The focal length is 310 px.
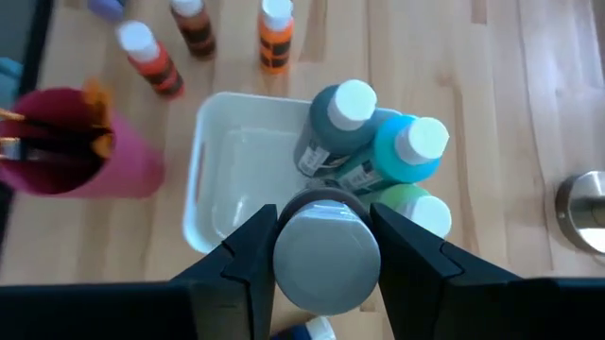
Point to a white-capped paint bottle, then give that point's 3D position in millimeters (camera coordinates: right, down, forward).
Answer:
(326,260), at (7, 25, 81)

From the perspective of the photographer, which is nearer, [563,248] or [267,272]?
[267,272]

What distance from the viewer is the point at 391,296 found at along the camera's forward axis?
85mm

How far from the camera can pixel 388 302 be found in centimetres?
8.7

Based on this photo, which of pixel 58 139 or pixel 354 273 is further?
pixel 58 139

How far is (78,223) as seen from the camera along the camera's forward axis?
1.028ft

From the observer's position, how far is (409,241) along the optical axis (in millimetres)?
76

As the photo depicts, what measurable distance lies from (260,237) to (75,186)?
23.0 cm

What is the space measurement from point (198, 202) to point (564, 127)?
0.456 metres

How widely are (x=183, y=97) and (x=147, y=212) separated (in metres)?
0.133

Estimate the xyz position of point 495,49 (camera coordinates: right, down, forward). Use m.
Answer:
(0.258, -0.156, 0.405)

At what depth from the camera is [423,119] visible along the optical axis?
192 mm

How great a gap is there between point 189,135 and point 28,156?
150 millimetres

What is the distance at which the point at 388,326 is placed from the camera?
1.070 feet

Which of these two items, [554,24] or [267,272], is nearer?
[267,272]

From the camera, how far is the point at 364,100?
19.0cm

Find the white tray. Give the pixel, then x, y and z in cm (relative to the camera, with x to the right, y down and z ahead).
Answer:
(237,161), at (-7.0, -0.7, 33.9)

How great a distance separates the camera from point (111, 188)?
23.3cm

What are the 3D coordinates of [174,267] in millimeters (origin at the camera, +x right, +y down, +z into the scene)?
(-130, 104, 315)
